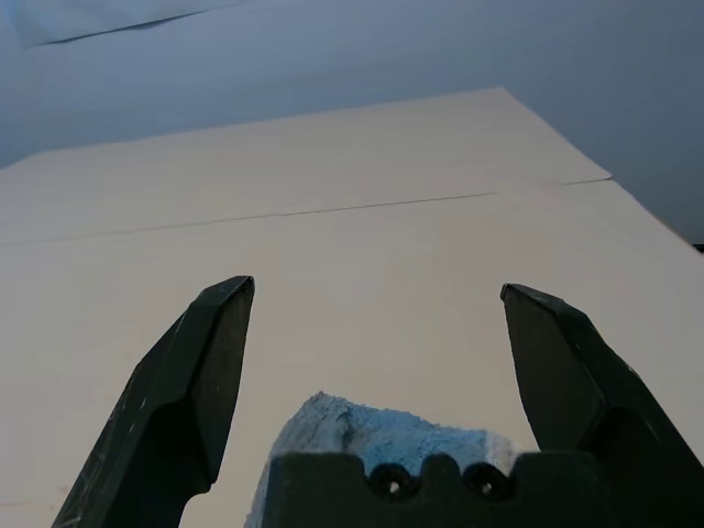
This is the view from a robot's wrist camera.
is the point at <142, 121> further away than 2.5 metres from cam No.
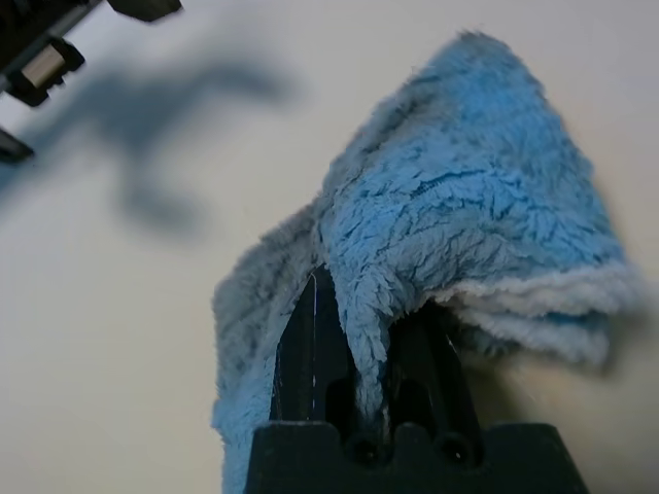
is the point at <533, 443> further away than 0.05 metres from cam Yes.
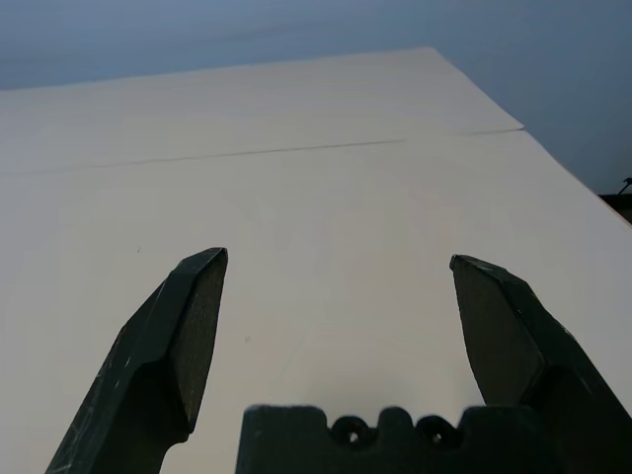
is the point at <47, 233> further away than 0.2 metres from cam Yes.
